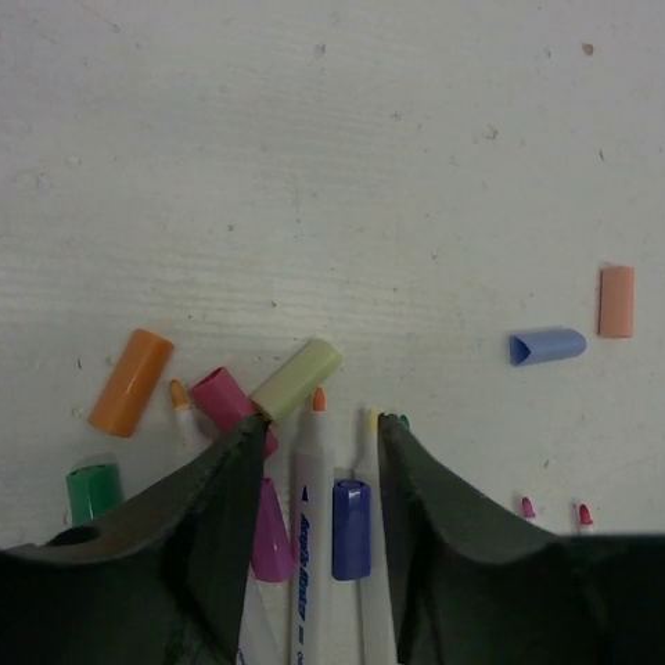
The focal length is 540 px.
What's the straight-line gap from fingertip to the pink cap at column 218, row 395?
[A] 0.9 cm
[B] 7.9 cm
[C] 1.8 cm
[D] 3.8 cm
[D] 3.8 cm
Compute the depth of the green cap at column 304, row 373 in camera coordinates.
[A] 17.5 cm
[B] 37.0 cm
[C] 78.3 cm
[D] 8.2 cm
[A] 17.5 cm
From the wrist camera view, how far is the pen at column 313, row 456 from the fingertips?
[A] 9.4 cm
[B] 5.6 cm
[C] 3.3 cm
[C] 3.3 cm
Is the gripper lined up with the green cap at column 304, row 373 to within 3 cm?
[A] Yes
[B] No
[A] Yes
